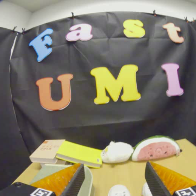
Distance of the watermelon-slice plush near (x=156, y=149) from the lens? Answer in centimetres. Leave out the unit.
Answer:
61.3
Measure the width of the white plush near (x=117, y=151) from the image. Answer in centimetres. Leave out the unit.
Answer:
17.5
